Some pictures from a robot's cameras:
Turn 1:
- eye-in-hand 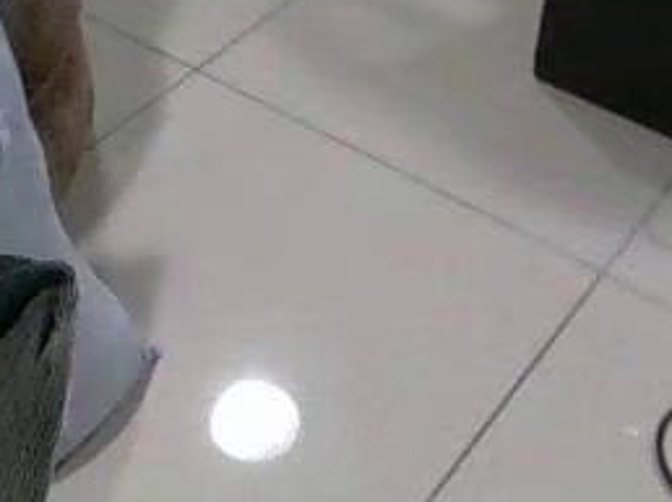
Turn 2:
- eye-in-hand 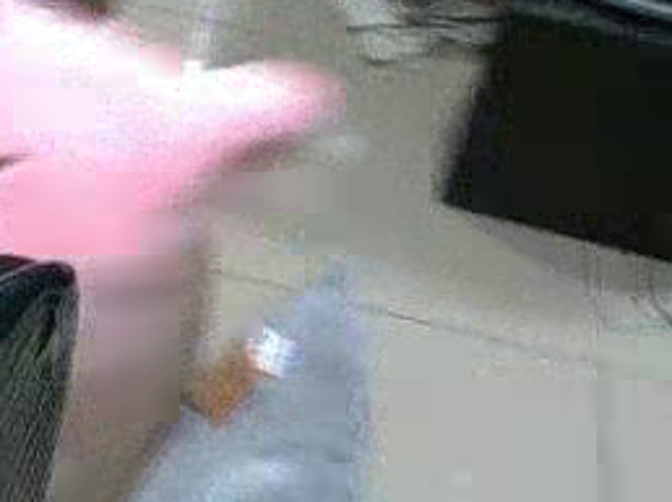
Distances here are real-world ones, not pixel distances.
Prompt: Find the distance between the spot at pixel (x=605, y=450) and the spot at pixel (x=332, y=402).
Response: 586 mm

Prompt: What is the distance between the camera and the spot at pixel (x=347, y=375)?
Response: 662 mm

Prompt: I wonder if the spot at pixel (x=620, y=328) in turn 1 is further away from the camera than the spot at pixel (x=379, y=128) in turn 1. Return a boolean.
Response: false

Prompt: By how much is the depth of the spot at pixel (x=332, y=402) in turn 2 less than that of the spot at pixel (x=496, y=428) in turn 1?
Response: 292 mm

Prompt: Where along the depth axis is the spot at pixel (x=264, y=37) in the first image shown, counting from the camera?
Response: 1321 mm

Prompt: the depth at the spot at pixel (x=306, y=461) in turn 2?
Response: 614 mm

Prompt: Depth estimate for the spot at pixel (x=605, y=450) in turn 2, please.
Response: 1140 mm

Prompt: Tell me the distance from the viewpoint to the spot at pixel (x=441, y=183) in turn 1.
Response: 1142 mm

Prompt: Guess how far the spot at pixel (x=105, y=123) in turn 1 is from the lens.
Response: 1223 mm

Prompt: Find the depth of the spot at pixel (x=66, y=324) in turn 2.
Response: 102 mm

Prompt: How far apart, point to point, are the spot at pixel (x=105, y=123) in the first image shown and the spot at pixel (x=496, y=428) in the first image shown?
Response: 583 mm

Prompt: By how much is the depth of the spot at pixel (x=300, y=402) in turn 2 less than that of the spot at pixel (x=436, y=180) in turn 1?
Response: 512 mm

